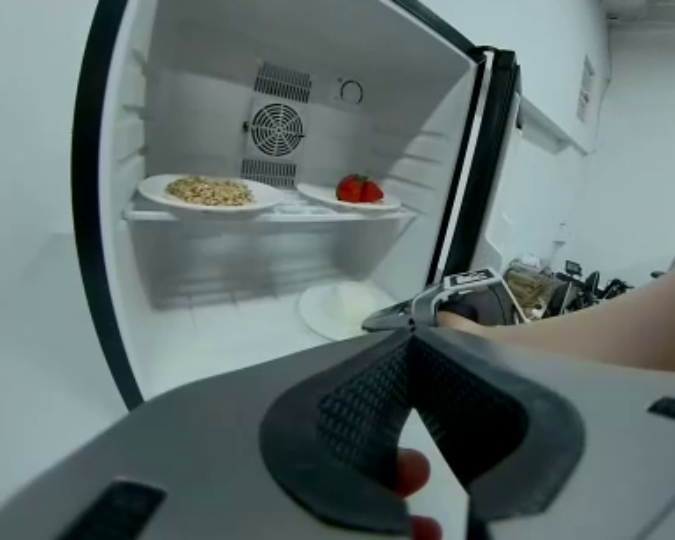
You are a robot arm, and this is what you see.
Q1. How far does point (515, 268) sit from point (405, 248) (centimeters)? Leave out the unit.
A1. 188.1

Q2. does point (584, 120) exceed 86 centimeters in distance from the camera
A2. Yes

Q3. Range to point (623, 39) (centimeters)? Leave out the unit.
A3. 99.1

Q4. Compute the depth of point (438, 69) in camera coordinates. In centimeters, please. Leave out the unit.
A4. 28.2

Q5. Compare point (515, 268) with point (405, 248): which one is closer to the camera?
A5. point (405, 248)

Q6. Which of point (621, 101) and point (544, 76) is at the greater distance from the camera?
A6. point (621, 101)

